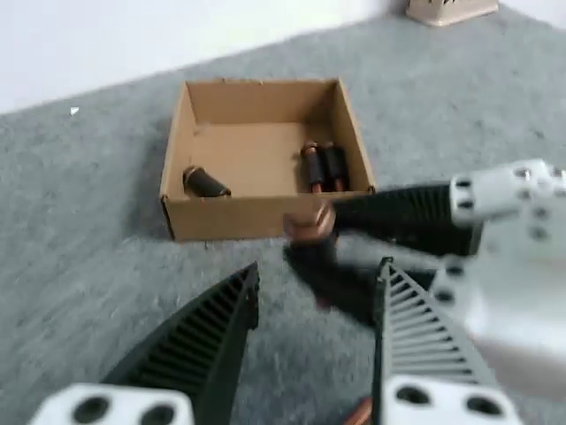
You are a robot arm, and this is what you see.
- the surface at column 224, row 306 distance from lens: 111 millimetres
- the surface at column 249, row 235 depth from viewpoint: 304 millimetres
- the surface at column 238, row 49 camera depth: 516 millimetres
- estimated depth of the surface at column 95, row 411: 73 millimetres
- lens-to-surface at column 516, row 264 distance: 119 millimetres
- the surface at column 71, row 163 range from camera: 368 millimetres
